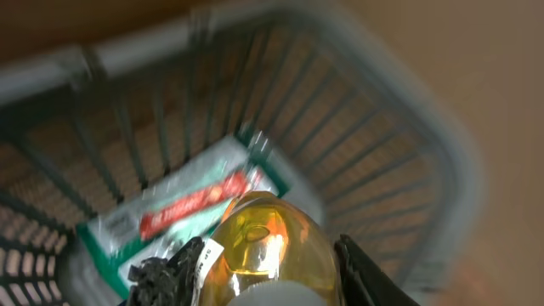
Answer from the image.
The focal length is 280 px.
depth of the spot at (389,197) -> I'd estimate 13.7in.
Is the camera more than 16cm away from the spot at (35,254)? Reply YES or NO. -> YES
